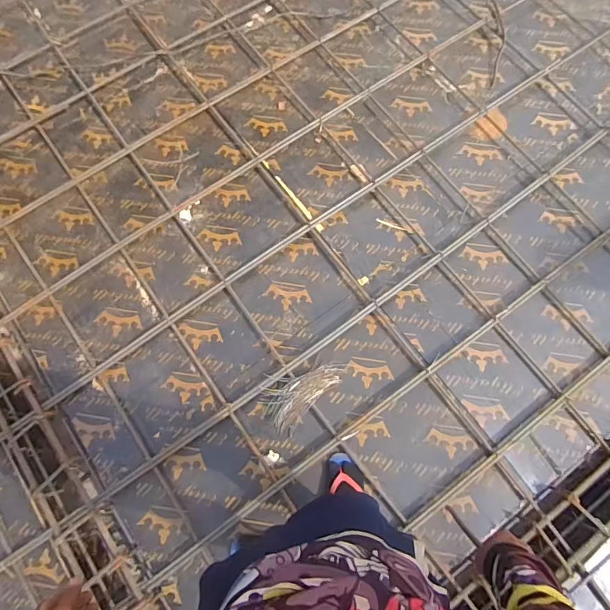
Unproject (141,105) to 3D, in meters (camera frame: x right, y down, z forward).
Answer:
(-0.633, -0.773, 1.654)

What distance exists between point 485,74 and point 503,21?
261 millimetres

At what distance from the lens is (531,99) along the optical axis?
1632mm

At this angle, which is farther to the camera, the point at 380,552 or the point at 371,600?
the point at 380,552

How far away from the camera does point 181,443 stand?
132.5 centimetres

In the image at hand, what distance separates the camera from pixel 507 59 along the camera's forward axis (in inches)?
66.01

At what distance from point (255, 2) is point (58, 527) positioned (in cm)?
205.6

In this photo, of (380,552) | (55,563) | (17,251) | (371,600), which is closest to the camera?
(371,600)

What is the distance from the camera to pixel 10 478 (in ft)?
4.46

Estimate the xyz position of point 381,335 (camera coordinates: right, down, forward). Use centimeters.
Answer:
(25.1, 10.1, 139.3)

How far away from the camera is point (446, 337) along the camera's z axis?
54.58 inches

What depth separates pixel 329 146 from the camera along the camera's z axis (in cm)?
158.8

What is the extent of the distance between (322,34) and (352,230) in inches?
33.61

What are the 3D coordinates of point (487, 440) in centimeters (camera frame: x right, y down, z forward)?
(55.7, 41.4, 130.5)

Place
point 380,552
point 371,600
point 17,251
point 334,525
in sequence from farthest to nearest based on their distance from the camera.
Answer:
point 17,251, point 334,525, point 380,552, point 371,600

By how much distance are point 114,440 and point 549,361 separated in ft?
4.61

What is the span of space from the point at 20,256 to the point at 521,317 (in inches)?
68.25

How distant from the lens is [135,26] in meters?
1.72

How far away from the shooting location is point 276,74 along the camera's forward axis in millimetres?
1669

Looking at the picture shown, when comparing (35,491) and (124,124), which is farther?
(124,124)

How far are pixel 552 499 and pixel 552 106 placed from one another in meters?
1.41

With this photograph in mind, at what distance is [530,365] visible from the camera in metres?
1.37

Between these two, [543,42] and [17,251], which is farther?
[543,42]
